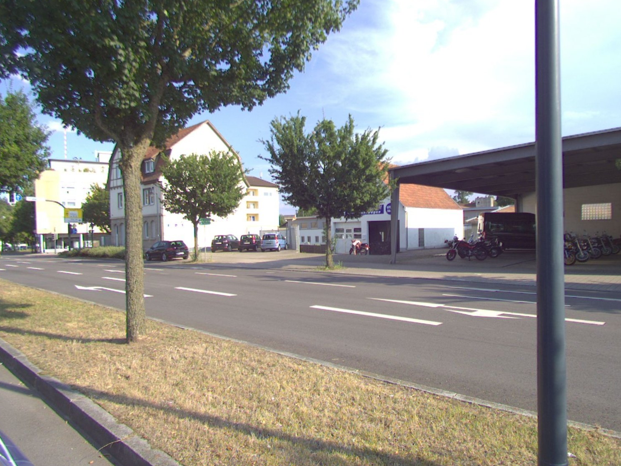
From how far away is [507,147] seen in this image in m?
17.1

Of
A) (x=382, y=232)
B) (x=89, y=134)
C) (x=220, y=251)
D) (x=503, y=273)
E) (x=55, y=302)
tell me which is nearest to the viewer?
(x=89, y=134)

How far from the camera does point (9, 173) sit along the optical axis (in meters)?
12.0

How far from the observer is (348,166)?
1815 centimetres

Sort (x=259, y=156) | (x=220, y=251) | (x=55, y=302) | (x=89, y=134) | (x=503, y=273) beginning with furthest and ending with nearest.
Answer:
(x=220, y=251) > (x=259, y=156) > (x=503, y=273) > (x=55, y=302) > (x=89, y=134)

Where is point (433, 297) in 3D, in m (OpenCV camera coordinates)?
(3.11, 1.57, 10.29)

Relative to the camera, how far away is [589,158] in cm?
1854

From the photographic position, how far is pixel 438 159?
756 inches

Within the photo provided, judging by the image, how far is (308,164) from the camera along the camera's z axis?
68.7ft

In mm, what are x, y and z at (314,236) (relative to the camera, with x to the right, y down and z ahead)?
(686, 508, 66714)

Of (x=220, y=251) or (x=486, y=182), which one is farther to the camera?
(x=220, y=251)

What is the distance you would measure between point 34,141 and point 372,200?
506 inches

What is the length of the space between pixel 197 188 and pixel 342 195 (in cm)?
1147

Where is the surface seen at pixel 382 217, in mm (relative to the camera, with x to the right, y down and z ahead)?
(5924, -1241, 33534)

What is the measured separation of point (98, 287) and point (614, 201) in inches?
1352

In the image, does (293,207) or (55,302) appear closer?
(55,302)

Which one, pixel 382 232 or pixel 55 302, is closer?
pixel 55 302

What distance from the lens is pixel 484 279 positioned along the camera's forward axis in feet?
47.0

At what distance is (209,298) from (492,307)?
6789 millimetres

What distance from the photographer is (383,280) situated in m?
15.0

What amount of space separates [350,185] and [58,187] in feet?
215

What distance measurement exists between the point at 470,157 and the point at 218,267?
48.7 ft

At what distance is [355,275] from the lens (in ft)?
56.3
